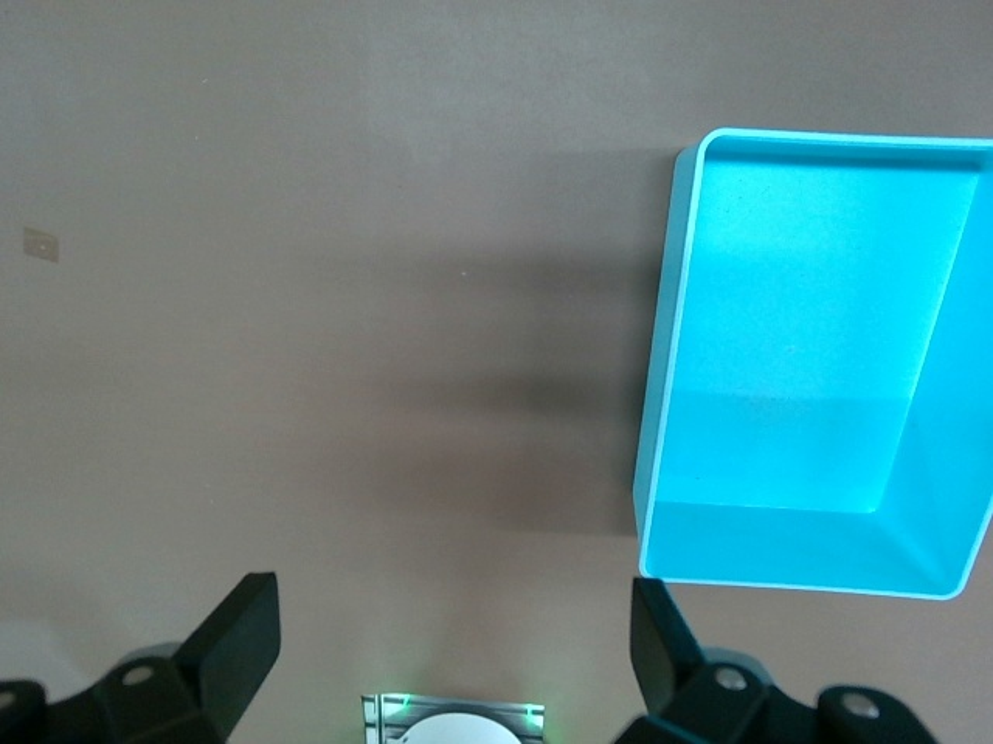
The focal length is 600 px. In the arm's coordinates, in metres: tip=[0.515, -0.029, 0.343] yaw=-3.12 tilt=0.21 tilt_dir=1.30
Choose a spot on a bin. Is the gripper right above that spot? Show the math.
Bin: pixel (660, 402)
Going straight down, the gripper lands at: (509, 314)
Gap right in the image: about 0.108 m
Gap up in the image: about -0.042 m
Image right, in the arm's axes = (cos(yaw), sin(yaw)) = (cos(-3.12), sin(-3.12)) = (-1.000, -0.022)
Image up, in the arm's axes = (-sin(yaw), cos(yaw)) = (0.022, -1.000)
Move = gap right * image right + gap up * image up = 0.108 * (-1.000, -0.022) + (-0.042) * (0.022, -1.000) = (-0.109, 0.040) m
Goal = tip + move = (0.515, -0.029) + (-0.109, 0.040) = (0.406, 0.011) m
Length of the move = sqrt((-0.109)^2 + 0.040^2) = 0.116 m
Lined up (within 0.02 m)? 0.116 >= 0.02, so no
